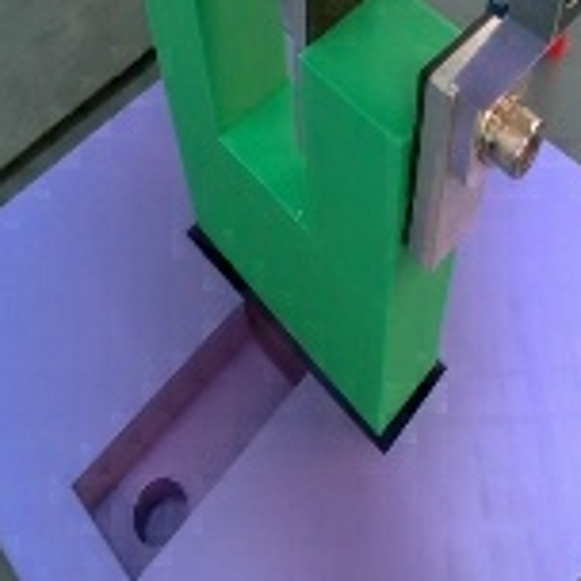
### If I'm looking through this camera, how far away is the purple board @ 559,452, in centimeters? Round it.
19 centimetres, roughly.

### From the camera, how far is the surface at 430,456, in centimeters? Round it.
The camera is 19 centimetres from the surface at 430,456.

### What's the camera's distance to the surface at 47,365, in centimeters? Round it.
Its depth is about 22 centimetres.

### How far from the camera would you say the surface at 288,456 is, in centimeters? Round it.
Somewhere near 20 centimetres.

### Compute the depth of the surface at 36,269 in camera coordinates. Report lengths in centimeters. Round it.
24 centimetres.

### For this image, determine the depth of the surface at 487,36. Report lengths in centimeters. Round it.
About 11 centimetres from the camera.

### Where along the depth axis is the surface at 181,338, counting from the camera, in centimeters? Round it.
Somewhere near 22 centimetres.

